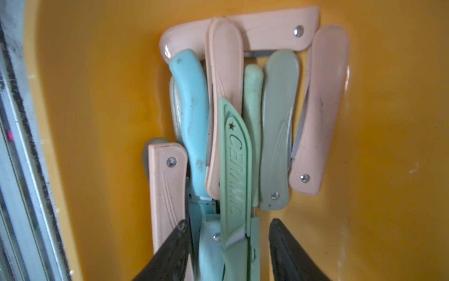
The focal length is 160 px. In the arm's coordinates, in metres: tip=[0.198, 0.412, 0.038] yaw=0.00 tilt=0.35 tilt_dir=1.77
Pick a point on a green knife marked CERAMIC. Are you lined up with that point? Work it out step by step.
Green knife marked CERAMIC: at (235, 170)
Going straight down, the gripper lands at: (226, 226)
Error right in the image ≈ 0.005 m
Error up in the image ≈ 0.034 m
Image right, in the arm's axes = (cos(yaw), sin(yaw)) = (cos(0.00), sin(0.00)) = (1.000, 0.000)
Image up, in the arm's axes = (-sin(yaw), cos(yaw)) = (0.000, 1.000)
Move = error right × image right + error up × image up = 0.005 × (1.000, 0.000) + 0.034 × (0.000, 1.000) = (0.005, 0.034) m
New position = tip + move = (0.198, 0.412) + (0.005, 0.034) = (0.203, 0.446) m
Distance to move = √(0.005² + 0.034²) = 0.034 m
Lined up (within 0.02 m)? 0.034 ≥ 0.02, so no
